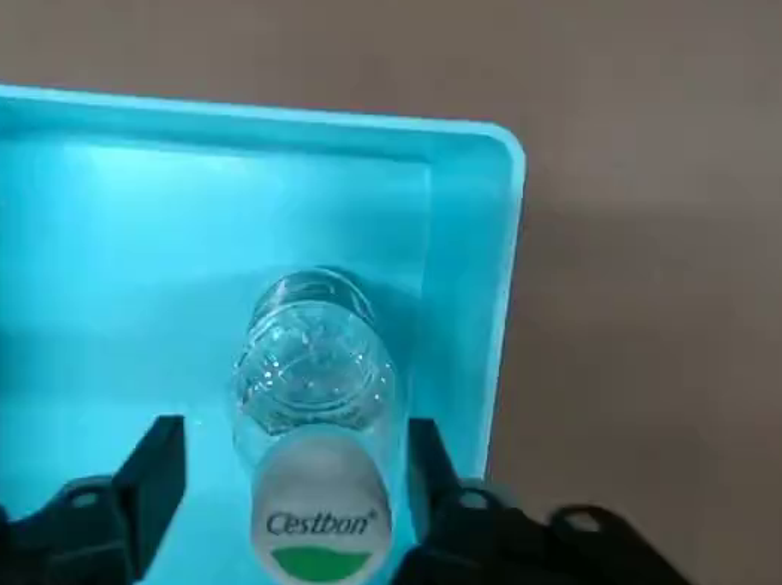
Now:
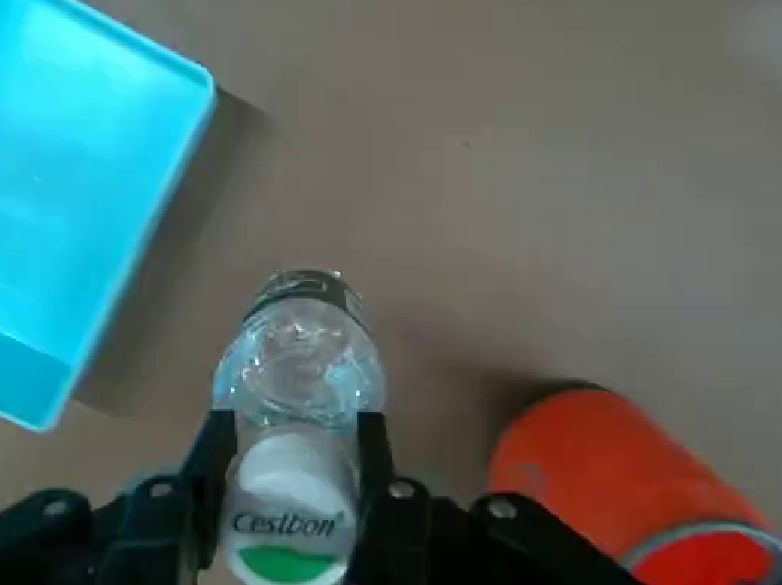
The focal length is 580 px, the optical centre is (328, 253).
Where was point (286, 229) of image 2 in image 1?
[625, 338]
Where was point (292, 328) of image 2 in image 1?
moved
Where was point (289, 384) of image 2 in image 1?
moved
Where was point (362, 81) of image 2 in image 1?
[666, 41]
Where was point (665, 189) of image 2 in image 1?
out of view
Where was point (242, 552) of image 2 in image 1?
moved
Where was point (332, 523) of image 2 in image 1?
moved
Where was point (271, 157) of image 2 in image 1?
[560, 231]
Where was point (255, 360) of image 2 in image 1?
moved
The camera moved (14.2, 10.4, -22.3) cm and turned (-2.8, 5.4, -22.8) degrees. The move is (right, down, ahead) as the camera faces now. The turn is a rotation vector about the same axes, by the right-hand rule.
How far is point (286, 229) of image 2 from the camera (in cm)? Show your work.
Match in image 1: (625, 338)
Lens distortion: small
Corrected for the turn = (625, 338) rotated by (2.8, -5.4, 22.8) degrees = (511, 400)
Shift in x = 511 - 286 = 225 px
Pixels from centre = 511 - 328 = 183 px
Depth = (focal length × move right - pixels from centre × move ahead) / shift = (580 × 14.2 - 183 × (-22.3)) / 225 = (8236 - (-4080.9)) / 225 = 12316.9 / 225 = 54.7 cm
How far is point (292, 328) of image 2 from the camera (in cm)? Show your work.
Match in image 1: it moved, so can't triangulate
Estimated depth ≈ 17.0 cm
